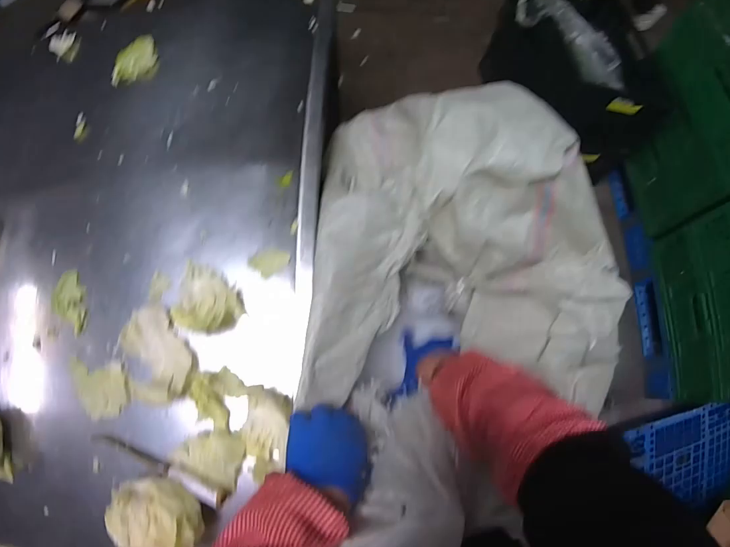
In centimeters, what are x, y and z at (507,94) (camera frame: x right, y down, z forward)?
(19.0, -24.4, 48.9)

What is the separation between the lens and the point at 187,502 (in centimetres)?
37.7

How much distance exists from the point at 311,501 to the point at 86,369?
0.38 m

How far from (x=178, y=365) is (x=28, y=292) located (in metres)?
0.33

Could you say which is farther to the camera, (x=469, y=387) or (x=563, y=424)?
(x=469, y=387)

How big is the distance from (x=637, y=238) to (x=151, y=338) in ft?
4.68

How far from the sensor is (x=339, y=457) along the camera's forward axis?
14.38 inches

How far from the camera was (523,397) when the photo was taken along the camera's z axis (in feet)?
1.20

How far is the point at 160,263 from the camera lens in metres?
0.50

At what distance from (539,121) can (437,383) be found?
34.5 cm

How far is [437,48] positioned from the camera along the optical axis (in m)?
1.53

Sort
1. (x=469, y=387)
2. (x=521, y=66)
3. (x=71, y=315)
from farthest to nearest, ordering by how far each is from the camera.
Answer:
(x=521, y=66) → (x=71, y=315) → (x=469, y=387)

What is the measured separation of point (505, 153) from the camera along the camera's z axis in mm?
438

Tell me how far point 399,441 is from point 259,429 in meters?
0.17

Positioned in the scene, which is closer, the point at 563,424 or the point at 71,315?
the point at 563,424

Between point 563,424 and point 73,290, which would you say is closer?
point 563,424

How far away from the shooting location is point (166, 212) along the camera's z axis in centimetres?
52.1

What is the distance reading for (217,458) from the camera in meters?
0.42

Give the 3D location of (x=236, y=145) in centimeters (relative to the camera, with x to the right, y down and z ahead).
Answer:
(-18.8, -18.7, 55.0)

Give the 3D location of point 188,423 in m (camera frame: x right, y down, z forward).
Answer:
(-0.227, 0.190, 0.459)

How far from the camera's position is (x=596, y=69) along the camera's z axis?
0.94 meters

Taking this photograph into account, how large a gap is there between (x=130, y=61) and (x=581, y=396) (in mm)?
921

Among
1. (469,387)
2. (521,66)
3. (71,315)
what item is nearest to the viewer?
(469,387)
